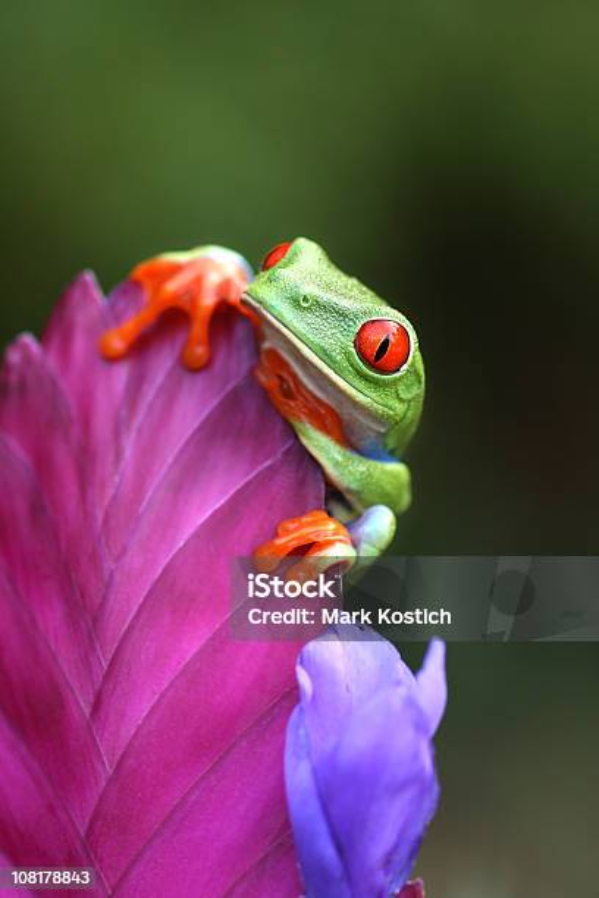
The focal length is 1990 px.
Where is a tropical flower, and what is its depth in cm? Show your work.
Location: (361, 765)
Endpoints: (356, 897), (370, 633)
Span in pixels = √((370 - 356)² + (897 - 633)²) = 264 px
Real span ≈ 2.2 cm
Depth = focal length × real span / span in pixels = 1990 × 2.2 / 264 = 16.6 cm
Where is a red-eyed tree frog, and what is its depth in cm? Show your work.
Location: (309, 379)
Endpoints: (218, 247), (394, 531)
Span in pixels = √((394 - 218)² + (531 - 247)²) = 334 px
Real span ≈ 3.4 cm
Depth = focal length × real span / span in pixels = 1990 × 3.4 / 334 = 20.3 cm
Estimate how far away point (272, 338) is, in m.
0.203
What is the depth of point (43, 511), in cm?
18.1
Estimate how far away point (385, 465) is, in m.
0.212
